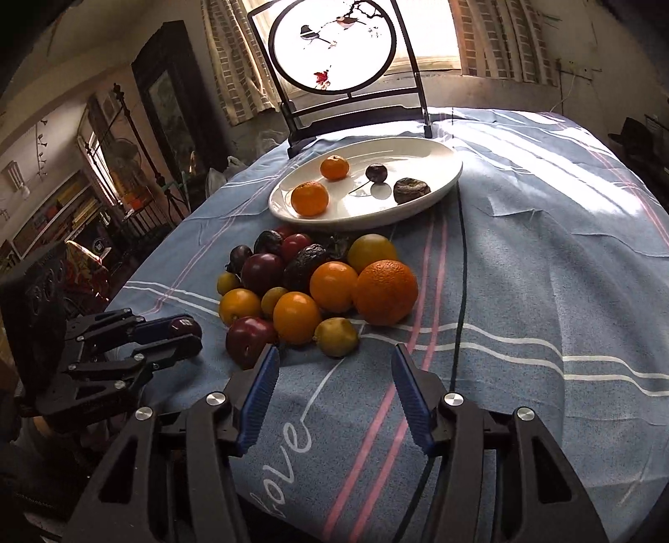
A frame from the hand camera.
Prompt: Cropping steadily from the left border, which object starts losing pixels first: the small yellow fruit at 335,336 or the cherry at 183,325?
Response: the cherry

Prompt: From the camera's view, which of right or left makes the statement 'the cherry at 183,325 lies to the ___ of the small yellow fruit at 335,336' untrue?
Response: right

